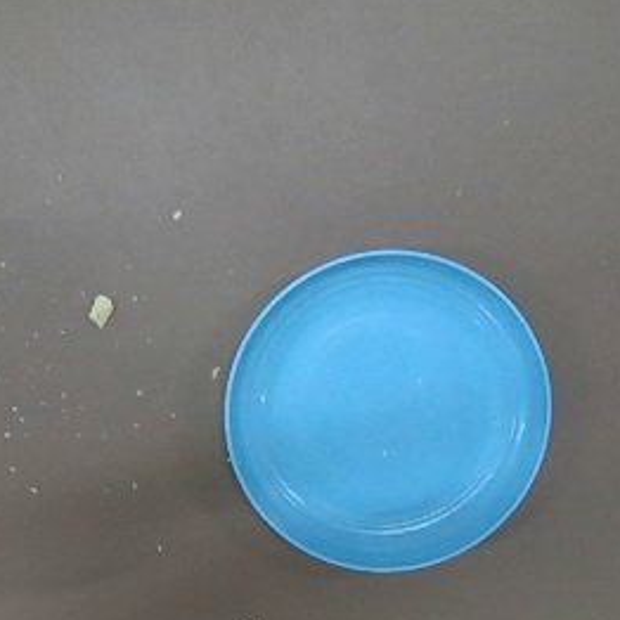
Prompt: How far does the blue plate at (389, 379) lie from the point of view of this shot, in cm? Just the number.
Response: 57.1

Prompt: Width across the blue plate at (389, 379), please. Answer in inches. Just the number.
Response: 7.8

